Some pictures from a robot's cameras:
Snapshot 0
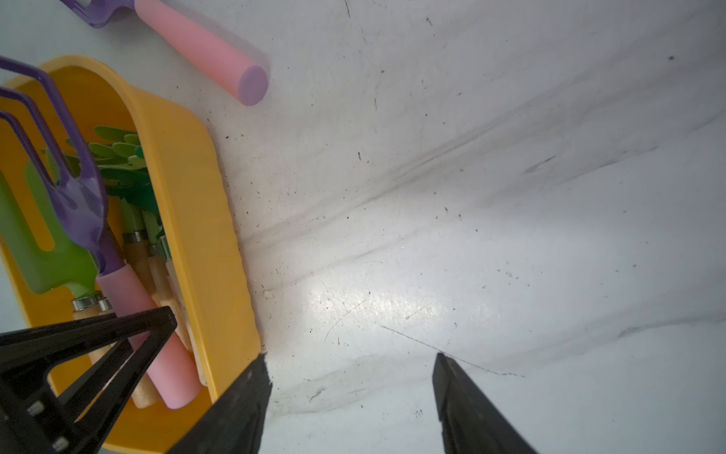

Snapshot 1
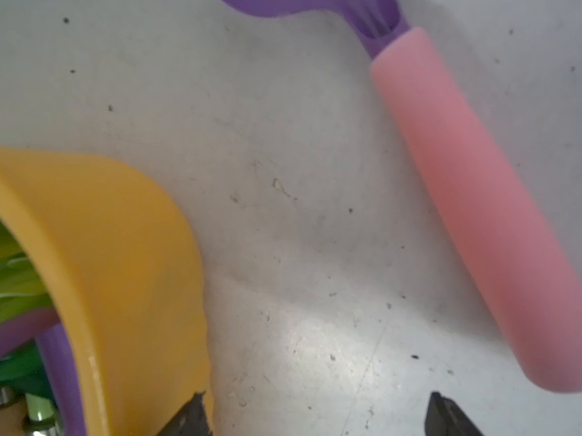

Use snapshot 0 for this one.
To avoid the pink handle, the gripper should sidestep right.
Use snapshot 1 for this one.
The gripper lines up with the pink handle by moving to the right.
